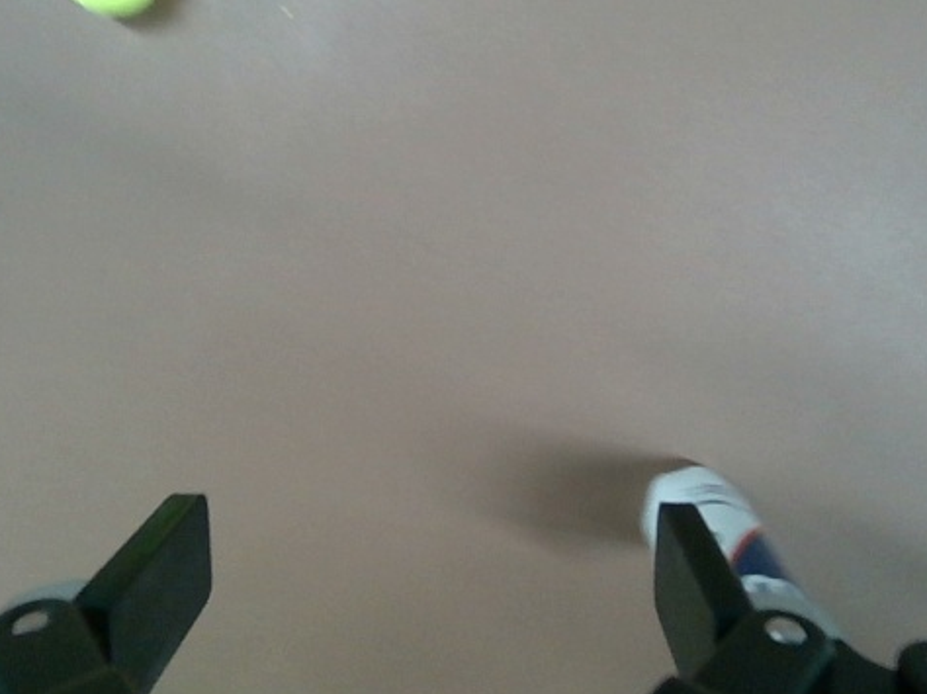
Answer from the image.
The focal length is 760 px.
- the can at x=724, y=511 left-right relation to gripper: right
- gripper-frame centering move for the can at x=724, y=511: right: 17.2 centimetres, then down: 13.7 centimetres
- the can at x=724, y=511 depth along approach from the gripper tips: 33.0 centimetres
